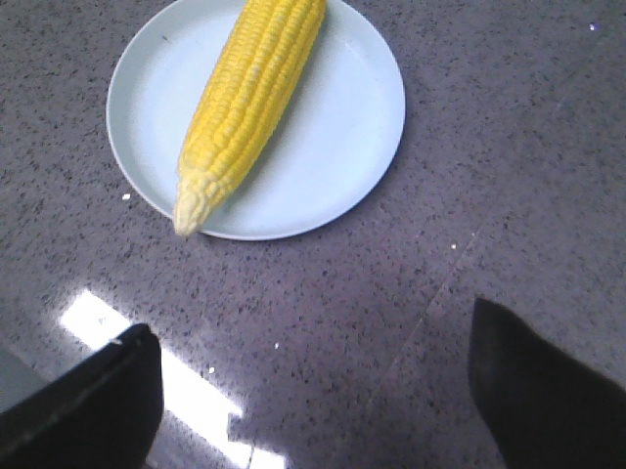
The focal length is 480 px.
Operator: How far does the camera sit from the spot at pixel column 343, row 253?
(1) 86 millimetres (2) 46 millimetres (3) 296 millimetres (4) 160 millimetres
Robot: 3
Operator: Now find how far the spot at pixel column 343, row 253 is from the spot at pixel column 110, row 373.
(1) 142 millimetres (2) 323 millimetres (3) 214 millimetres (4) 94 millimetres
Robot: 3
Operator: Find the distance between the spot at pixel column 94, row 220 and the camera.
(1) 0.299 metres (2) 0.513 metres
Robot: 1
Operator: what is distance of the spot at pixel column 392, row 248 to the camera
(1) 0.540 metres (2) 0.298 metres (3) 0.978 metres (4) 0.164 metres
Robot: 2
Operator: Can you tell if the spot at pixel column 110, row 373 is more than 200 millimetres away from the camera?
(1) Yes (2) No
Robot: 2
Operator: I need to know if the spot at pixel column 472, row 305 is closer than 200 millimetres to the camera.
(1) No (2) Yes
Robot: 1
